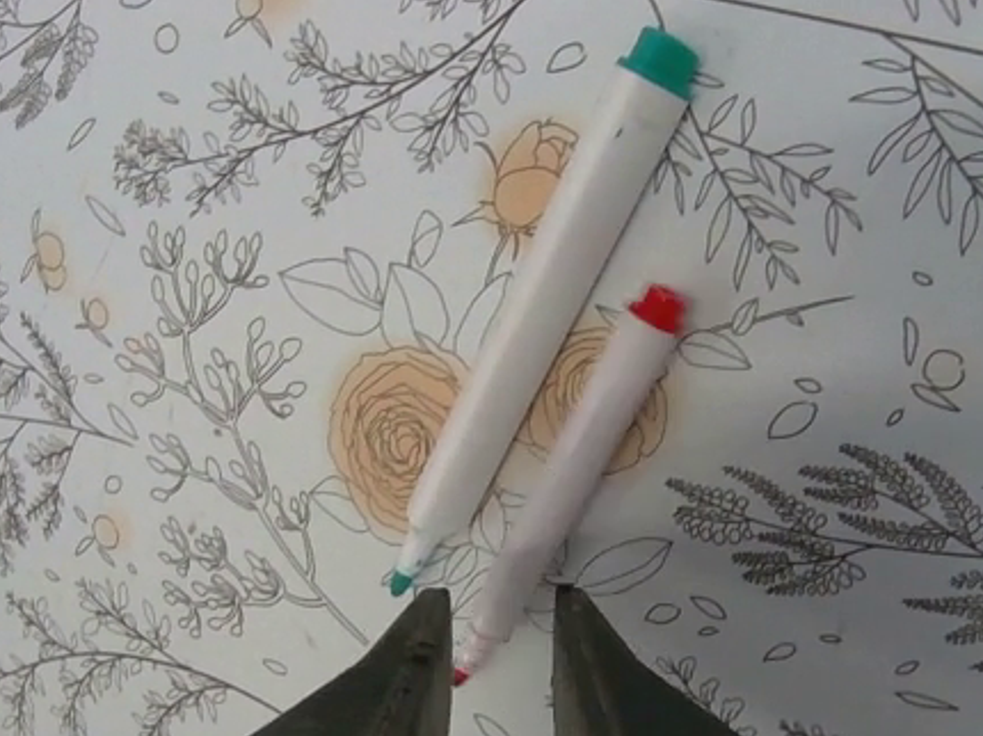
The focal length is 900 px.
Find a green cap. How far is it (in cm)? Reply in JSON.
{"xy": [659, 60], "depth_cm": 13.3}
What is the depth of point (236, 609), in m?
0.211
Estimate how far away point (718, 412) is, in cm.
15.0
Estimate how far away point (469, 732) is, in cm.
18.8
